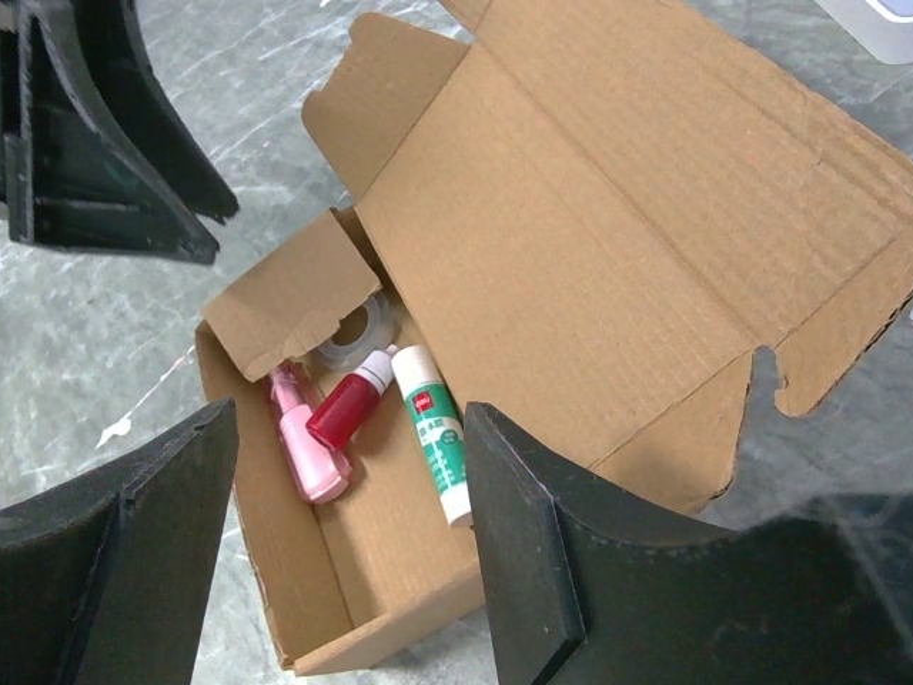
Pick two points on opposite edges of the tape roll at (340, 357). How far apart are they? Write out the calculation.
Real span: about 4.4 cm
Opposite edges: (330, 367), (391, 309)
Span in the image = sqrt((391 - 330)^2 + (367 - 309)^2) = 84 px
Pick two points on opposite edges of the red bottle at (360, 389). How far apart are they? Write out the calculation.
Real span: about 5.8 cm
Opposite edges: (319, 441), (396, 347)
Span in the image = sqrt((396 - 319)^2 + (441 - 347)^2) = 122 px
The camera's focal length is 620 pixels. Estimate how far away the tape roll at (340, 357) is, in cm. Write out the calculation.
Depth = focal length * real span / span in the image = 620 * 4.4 / 84 = 32.5 cm
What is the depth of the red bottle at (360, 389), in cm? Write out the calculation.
Depth = focal length * real span / span in the image = 620 * 5.8 / 122 = 29.5 cm
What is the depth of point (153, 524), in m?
0.093
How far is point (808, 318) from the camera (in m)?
0.161
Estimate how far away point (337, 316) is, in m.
0.301
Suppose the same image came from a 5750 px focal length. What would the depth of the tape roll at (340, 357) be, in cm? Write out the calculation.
Depth = focal length * real span / span in the image = 5750 * 4.4 / 84 = 301.2 cm
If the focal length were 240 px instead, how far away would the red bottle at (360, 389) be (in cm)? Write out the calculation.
Depth = focal length * real span / span in the image = 240 * 5.8 / 122 = 11.4 cm
